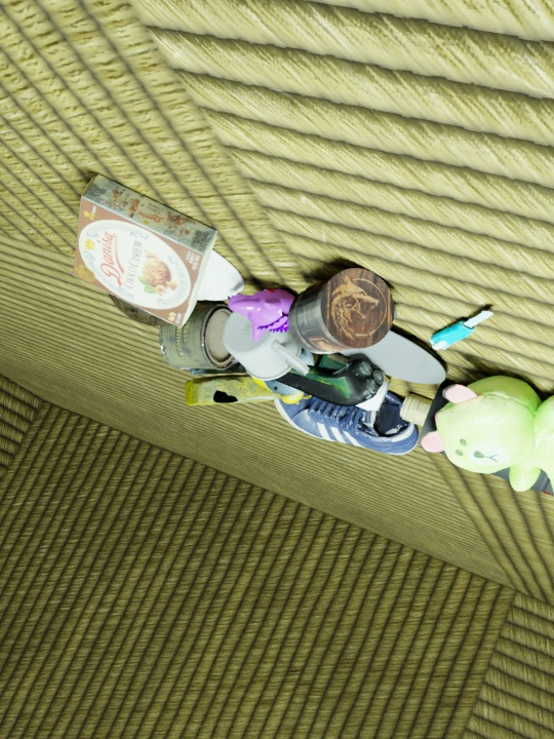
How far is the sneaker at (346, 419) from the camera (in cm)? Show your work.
Opposite edges: (289, 423), (413, 424)
Physical size across the view ~ 18.2 cm
Size in pixels = sqrt((413 - 289)**2 + (424 - 423)**2) = 124 px
Focal length ~ 940 px
Depth = focal length * physical size / size in pixels = 940 * 18.2 / 124 = 138.0 cm
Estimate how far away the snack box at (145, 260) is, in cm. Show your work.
Opposite edges: (78, 222), (199, 280)
Physical size across the view ~ 15.1 cm
Size in pixels = sqrt((199 - 78)**2 + (280 - 222)**2) = 134 px
Depth = focal length * physical size / size in pixels = 940 * 15.1 / 134 = 105.9 cm
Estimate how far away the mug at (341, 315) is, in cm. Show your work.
Opposite edges: (289, 310), (393, 310)
Physical size across the view ~ 10.8 cm
Size in pixels = 393 - 289 = 104 px
Depth = focal length * physical size / size in pixels = 940 * 10.8 / 104 = 97.6 cm
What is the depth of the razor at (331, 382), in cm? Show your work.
Opposite edges: (278, 382), (372, 364)
Physical size across the view ~ 12.4 cm
Size in pixels = sqrt((372 - 278)**2 + (382 - 364)**2) = 96 px
Depth = focal length * physical size / size in pixels = 940 * 12.4 / 96 = 121.4 cm
